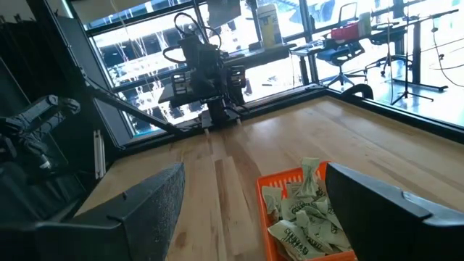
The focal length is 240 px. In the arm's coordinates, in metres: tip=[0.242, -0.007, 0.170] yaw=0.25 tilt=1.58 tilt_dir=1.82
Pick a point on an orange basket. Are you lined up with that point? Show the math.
Orange basket: pixel (278, 180)
Spot straight below the gripper: below the picture
Gap right in the picture ≈ 0.013 m
Gap up in the picture ≈ 0.205 m
Picture right, in the arm's axes = (cos(yaw), sin(yaw)) = (cos(0.25), sin(0.25)) = (0.969, 0.247)
Picture up, in the arm's axes = (-sin(yaw), cos(yaw)) = (-0.247, 0.969)
Move = gap right × picture right + gap up × picture up = 0.013 × (0.969, 0.247) + 0.205 × (-0.247, 0.969) = (-0.038, 0.202) m
Goal = tip + move = (0.242, -0.007) + (-0.038, 0.202) = (0.204, 0.195) m
Length of the move = √((-0.038)² + 0.202²) = 0.206 m
Lined up (within 0.02 m)? 0.206 ≥ 0.02, so no
